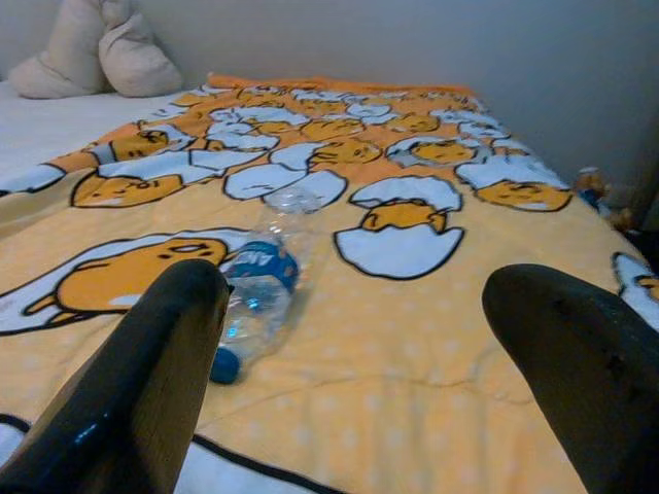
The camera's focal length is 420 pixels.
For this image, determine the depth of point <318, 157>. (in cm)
~67.7 centimetres
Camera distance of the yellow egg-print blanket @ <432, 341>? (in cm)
~30.8 centimetres
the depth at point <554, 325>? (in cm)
~7.8 centimetres
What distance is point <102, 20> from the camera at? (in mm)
~1156 millimetres
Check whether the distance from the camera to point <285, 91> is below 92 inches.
Yes
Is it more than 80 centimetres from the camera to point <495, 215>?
No
